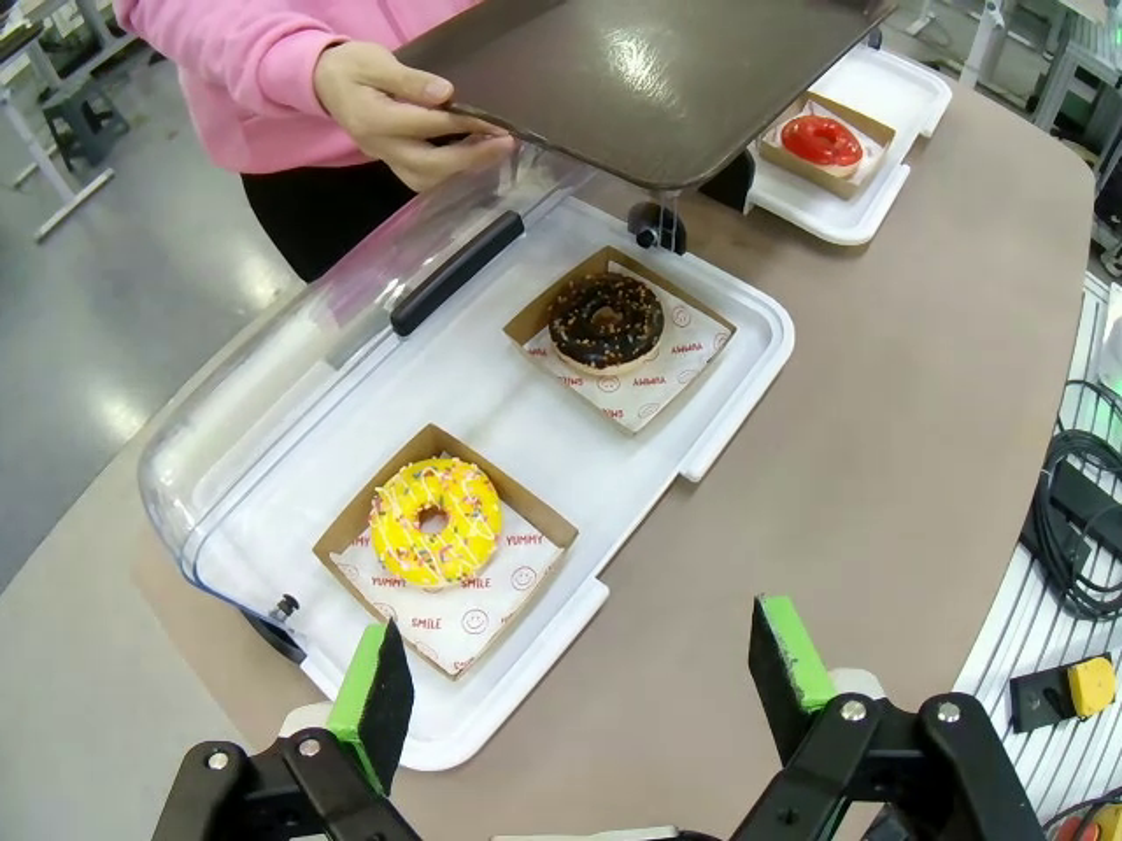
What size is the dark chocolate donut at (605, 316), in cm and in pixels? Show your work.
Real size ≈ 9.3 cm
Opposite edges: (551, 337), (660, 304)
Apparent size = √((660 - 551)² + (337 - 304)²) = 114 px
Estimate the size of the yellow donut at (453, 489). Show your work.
Real size ≈ 9.0 cm
Opposite edges: (372, 523), (500, 523)
Apparent size = 500 - 372 = 128 px
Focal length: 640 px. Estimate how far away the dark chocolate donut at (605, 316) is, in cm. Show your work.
Distance from the camera = focal length × real size / apparent size = 640 × 9.3 / 114 = 52.2 cm
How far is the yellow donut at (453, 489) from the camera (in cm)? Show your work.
Distance from the camera = focal length × real size / apparent size = 640 × 9.0 / 128 = 45.0 cm
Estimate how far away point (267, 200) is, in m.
0.741
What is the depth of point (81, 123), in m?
2.227
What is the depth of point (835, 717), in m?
0.097
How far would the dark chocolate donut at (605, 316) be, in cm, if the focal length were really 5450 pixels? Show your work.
Distance from the camera = focal length × real size / apparent size = 5450 × 9.3 / 114 = 444.6 cm
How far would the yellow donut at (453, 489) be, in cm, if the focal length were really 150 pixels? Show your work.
Distance from the camera = focal length × real size / apparent size = 150 × 9.0 / 128 = 10.5 cm
